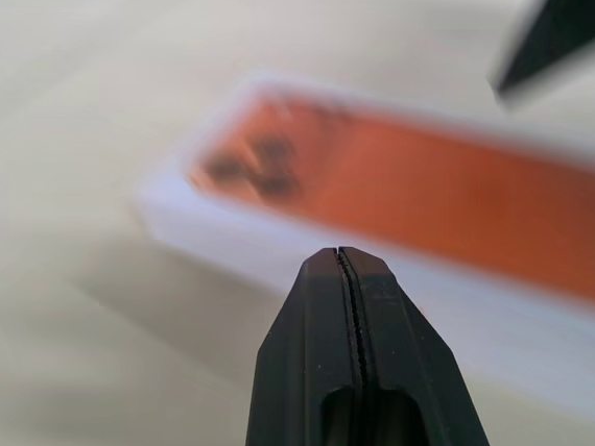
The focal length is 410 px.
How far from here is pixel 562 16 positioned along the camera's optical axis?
0.453ft

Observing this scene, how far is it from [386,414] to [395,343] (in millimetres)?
10

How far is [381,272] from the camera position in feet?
0.254

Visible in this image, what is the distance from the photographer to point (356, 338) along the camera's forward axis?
6.5 cm

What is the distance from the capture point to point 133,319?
146 millimetres

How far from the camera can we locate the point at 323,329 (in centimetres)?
6.5

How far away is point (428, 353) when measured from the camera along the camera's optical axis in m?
0.064

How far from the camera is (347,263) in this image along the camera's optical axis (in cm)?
8.4

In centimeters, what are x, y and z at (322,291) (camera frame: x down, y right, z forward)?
(1.2, 0.4, 7.3)

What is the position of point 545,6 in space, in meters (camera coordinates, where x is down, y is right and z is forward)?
(-0.075, 0.085, 0.140)

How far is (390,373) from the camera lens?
2.32 inches

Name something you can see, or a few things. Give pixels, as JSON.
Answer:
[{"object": "lid", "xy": [435, 193]}]
